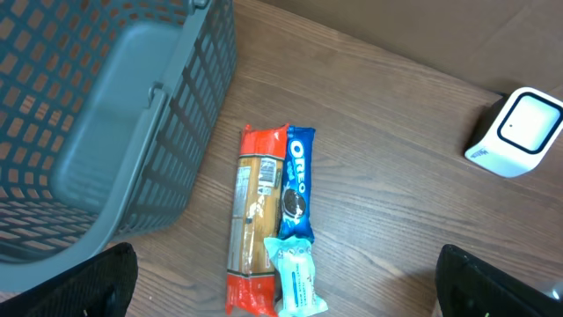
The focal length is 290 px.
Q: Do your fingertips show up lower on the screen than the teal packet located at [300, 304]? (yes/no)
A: no
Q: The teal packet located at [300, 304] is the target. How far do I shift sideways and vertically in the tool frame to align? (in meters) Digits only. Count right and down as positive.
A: 0.026, 0.296
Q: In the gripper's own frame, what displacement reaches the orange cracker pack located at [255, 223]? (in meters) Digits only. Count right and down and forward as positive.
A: -0.040, 0.204, 0.273
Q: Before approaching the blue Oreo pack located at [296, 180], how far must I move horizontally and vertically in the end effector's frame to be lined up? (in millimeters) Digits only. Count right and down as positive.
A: 22, 161
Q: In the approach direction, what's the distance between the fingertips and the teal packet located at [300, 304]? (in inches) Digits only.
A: 8.1
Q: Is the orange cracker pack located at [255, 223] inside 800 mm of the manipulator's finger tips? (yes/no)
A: yes
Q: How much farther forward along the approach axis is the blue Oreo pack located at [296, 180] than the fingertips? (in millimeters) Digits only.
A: 329
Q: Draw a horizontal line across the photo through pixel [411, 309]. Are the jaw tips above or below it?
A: above
